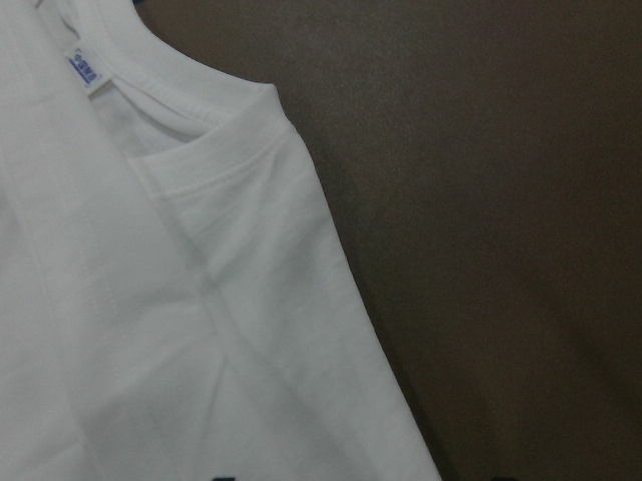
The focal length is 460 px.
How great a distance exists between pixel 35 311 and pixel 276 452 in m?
0.114

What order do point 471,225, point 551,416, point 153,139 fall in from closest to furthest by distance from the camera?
point 551,416 → point 471,225 → point 153,139

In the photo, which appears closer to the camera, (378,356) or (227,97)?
(378,356)

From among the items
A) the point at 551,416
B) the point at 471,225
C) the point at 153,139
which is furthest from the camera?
the point at 153,139

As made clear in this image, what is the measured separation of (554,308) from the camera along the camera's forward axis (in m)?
0.168

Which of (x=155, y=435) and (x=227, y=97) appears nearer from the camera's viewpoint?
(x=155, y=435)

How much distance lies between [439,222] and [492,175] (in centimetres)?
2.9

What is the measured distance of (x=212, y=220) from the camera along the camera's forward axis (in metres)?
0.191

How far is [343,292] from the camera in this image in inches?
6.92

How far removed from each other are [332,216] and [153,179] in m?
0.079

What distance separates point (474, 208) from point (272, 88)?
3.98 inches

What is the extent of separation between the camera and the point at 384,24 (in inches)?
8.41

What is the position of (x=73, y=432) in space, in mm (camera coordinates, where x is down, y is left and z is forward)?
(71, 91, 170)

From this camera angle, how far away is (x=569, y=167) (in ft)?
0.600

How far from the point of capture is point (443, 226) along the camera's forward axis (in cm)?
18.2

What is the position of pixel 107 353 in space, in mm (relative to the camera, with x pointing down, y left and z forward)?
(43, 81, 176)

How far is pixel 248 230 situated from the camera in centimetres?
18.7

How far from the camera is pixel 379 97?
20.2 cm

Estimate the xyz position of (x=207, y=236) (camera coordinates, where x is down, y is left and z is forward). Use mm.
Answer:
(-1, 47, 189)

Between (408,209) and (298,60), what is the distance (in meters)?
0.089

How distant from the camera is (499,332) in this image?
16.8 centimetres

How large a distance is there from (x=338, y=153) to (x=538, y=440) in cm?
13.0
